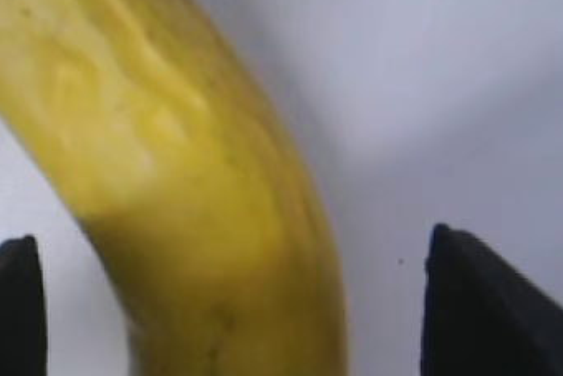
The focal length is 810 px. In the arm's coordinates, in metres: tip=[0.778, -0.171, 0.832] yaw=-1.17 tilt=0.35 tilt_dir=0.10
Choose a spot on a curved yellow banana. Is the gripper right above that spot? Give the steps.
Curved yellow banana: pixel (156, 153)
Where the gripper would land: (232, 291)
Gap right in the image ≈ -0.012 m
Gap up in the image ≈ 0.023 m
Image right, in the arm's axes = (cos(yaw), sin(yaw)) = (cos(-1.17), sin(-1.17)) = (0.390, -0.921)
Image up, in the arm's axes = (-sin(yaw), cos(yaw)) = (0.921, 0.390)
Move = gap right × image right + gap up × image up = -0.012 × (0.390, -0.921) + 0.023 × (0.921, 0.390) = (0.017, 0.020) m
Target = tip + move = (0.778, -0.171) + (0.017, 0.020) = (0.795, -0.151) m
Length of the move = √(0.017² + 0.020²) = 0.026 m
Lined up (within 0.02 m)? 0.026 ≥ 0.02, so no
